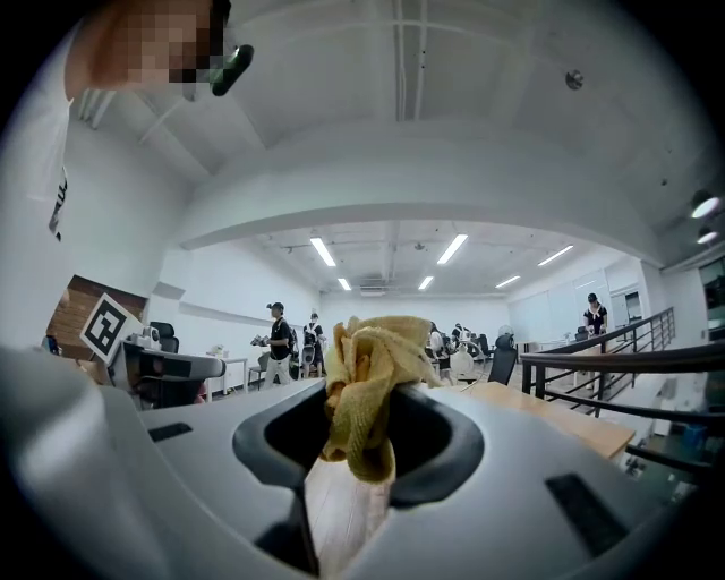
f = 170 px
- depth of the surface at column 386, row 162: 128.8 cm
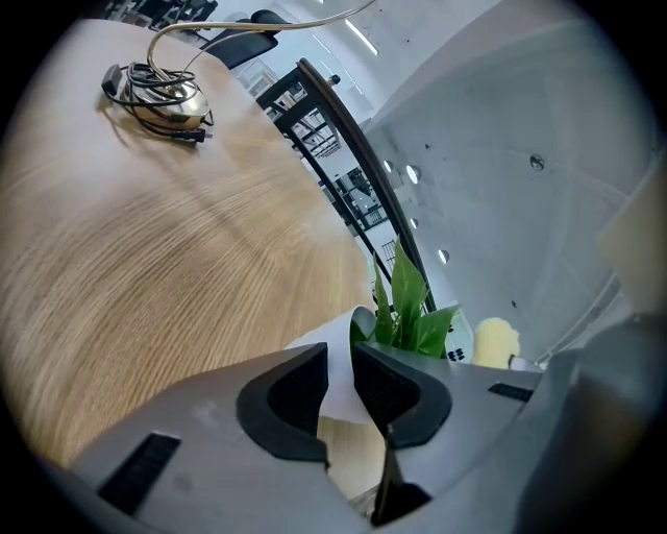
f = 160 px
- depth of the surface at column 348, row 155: 598.2 cm
